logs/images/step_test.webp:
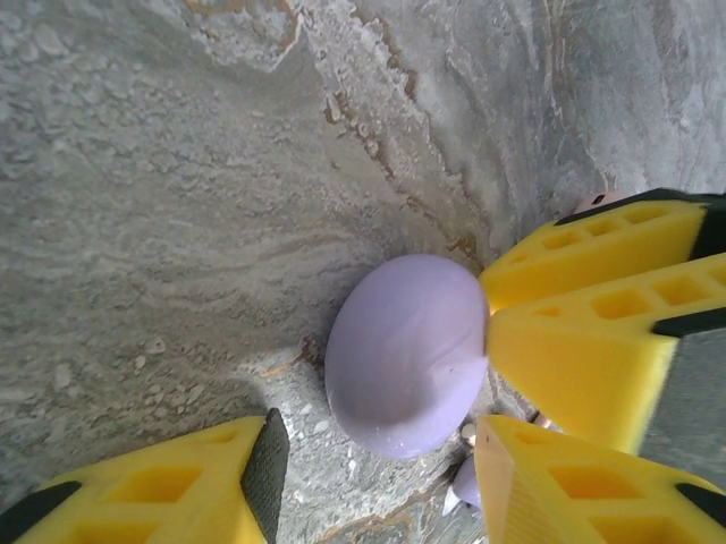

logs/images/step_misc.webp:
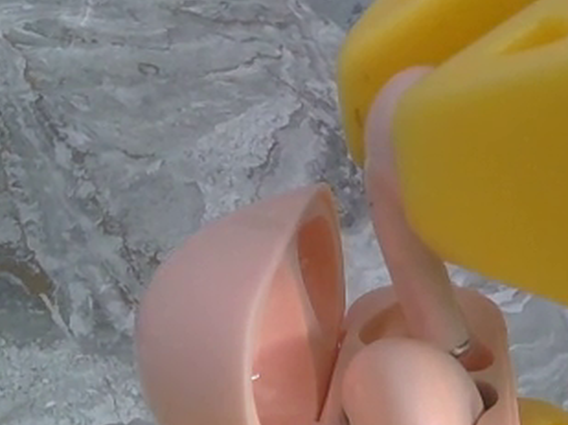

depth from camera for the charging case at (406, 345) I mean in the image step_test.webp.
around 9.3 centimetres

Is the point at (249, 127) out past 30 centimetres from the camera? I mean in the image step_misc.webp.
yes

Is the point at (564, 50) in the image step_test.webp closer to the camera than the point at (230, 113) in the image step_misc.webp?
yes

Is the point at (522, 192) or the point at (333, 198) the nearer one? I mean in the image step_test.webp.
the point at (333, 198)

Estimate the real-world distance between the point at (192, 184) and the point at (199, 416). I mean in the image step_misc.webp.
around 33.1 centimetres

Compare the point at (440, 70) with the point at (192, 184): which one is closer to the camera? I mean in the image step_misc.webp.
the point at (440, 70)

